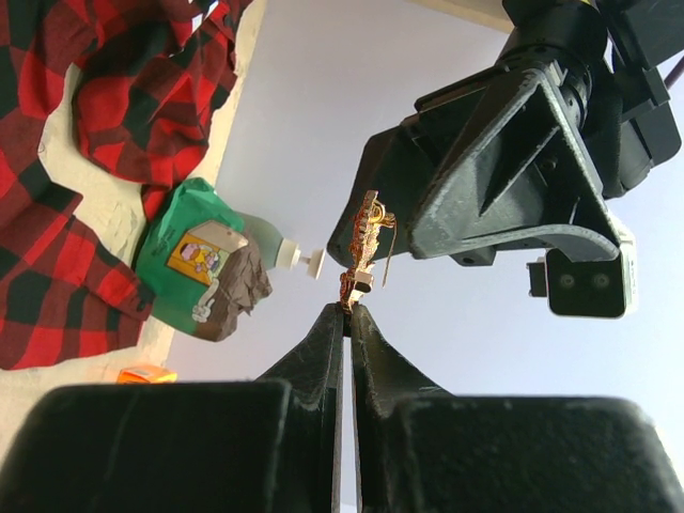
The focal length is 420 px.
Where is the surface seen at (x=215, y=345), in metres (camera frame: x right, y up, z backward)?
(-0.230, -0.141, -0.714)

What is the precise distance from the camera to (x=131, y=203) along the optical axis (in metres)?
0.436

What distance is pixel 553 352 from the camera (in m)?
0.709

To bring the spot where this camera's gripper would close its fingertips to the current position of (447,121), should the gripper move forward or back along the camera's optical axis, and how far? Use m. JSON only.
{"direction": "forward", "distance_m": 0.040}

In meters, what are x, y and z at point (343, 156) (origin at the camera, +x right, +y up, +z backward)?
(-0.012, 0.179, -0.708)

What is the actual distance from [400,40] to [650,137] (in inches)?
21.74

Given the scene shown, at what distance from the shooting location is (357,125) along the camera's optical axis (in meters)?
0.707

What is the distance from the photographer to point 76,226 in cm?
34.7

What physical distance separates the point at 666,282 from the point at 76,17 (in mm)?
850

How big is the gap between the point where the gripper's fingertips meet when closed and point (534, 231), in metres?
0.085

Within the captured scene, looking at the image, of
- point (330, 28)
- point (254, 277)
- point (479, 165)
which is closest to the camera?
point (479, 165)

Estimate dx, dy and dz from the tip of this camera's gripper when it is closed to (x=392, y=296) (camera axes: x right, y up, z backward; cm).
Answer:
(7.2, -3.8, -55.8)

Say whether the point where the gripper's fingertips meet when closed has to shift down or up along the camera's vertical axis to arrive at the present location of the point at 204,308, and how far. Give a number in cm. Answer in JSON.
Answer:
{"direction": "down", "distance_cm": 3.4}

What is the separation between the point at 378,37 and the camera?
703 millimetres

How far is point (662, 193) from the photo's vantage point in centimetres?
68.9

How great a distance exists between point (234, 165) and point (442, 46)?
40.5cm

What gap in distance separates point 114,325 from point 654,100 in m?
0.485

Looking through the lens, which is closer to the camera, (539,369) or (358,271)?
(358,271)

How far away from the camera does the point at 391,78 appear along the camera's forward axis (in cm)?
70.7

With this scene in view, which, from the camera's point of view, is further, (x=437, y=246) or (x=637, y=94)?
(x=637, y=94)

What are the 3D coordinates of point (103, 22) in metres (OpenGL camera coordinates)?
(-0.167, 0.162, -0.281)

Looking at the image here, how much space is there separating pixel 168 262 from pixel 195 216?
0.065 meters

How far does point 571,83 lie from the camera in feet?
0.676

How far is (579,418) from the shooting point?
0.106ft

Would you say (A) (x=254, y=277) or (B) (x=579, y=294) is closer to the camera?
(B) (x=579, y=294)

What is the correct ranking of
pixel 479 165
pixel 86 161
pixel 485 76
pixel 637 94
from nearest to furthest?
pixel 479 165, pixel 485 76, pixel 637 94, pixel 86 161

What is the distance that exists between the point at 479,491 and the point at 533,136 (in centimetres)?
16.3
